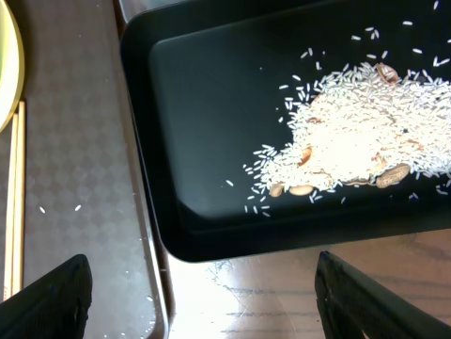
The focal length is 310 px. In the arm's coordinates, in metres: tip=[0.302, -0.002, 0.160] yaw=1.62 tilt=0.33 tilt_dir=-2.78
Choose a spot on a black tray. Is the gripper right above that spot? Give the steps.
Black tray: at (211, 52)
Where the gripper would land: (219, 187)
Error right in the image ~ -0.007 m
Error up in the image ~ 0.110 m
Image right, in the arm's axes = (cos(yaw), sin(yaw)) = (cos(1.62), sin(1.62)) = (-0.049, 0.999)
Image up, in the arm's axes = (-sin(yaw), cos(yaw)) = (-0.999, -0.049)
Move = error right * image right + error up * image up = -0.007 * (-0.049, 0.999) + 0.110 * (-0.999, -0.049) = (-0.110, -0.012) m
Target = tip + move = (0.302, -0.002) + (-0.110, -0.012) = (0.192, -0.014) m
Distance to move = sqrt((-0.110)**2 + (-0.012)**2) = 0.111 m
Lined up (within 0.02 m)? 0.111 >= 0.02, so no
